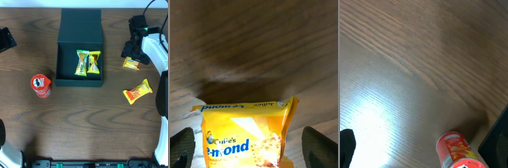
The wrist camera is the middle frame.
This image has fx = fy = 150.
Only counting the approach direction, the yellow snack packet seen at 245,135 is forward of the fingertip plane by 0.008 metres.
